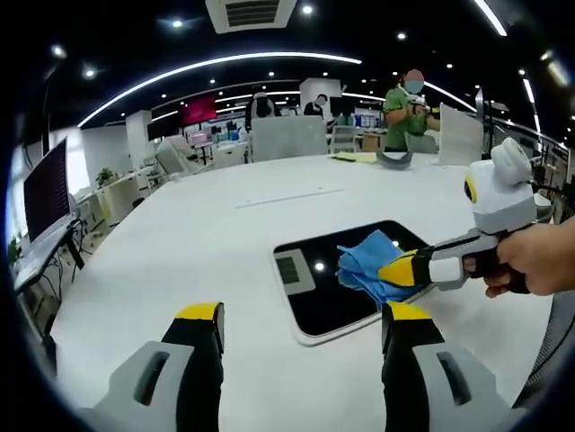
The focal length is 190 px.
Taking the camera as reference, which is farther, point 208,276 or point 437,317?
point 208,276

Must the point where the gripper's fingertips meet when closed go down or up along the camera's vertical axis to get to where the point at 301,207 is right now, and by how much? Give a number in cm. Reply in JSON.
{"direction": "up", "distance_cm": 7.9}

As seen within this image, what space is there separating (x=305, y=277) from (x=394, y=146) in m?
1.599

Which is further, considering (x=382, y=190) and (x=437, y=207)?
(x=382, y=190)

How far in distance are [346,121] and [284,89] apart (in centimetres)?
262.5

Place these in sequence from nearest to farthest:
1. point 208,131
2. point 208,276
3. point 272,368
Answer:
point 272,368 < point 208,276 < point 208,131

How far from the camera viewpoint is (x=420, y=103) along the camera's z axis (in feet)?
3.375

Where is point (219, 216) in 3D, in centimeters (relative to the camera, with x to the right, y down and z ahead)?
(-18.2, -0.9, 41.4)

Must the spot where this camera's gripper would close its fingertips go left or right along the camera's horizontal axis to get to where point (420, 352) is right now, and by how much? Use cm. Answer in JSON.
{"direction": "right", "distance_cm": 5.4}

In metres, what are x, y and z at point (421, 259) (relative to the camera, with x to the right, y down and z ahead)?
(0.115, 0.036, 0.147)

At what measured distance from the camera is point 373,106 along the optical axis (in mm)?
4933

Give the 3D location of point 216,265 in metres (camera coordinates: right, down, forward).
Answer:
(-0.124, 0.067, 0.263)

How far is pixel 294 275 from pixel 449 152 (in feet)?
3.874

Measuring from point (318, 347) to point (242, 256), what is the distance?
17.9 centimetres

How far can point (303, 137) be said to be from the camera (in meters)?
1.071

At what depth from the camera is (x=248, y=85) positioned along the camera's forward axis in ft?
14.814

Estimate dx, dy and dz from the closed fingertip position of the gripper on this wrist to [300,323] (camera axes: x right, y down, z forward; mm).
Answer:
(5, 53, 47)

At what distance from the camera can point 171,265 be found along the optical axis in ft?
0.855

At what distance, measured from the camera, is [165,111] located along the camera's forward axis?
157.81 inches

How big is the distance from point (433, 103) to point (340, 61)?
3139mm

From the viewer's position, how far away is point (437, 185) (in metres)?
0.524

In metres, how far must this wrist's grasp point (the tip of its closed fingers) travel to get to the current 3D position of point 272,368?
0.084

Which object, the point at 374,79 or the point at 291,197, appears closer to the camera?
the point at 291,197

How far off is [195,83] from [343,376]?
5847 millimetres

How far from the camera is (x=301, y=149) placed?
42.70 inches

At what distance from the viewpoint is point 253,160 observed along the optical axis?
1025 millimetres

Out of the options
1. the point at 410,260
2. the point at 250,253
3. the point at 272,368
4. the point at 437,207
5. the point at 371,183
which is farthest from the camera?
the point at 371,183
